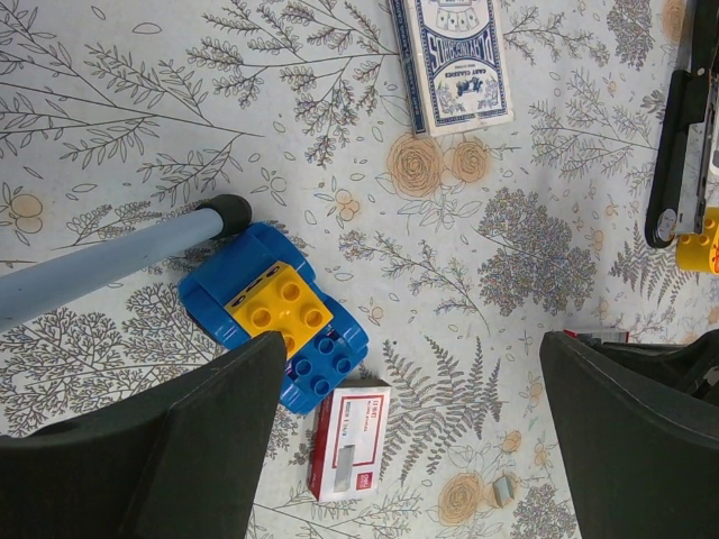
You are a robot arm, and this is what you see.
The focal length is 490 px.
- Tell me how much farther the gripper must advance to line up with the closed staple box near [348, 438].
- 2.4 cm
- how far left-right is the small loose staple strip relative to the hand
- 6.4 cm right
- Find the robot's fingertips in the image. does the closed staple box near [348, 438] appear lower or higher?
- lower
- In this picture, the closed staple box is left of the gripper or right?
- left
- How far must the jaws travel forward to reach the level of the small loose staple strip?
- 3.0 cm
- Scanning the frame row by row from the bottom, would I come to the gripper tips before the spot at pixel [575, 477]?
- no
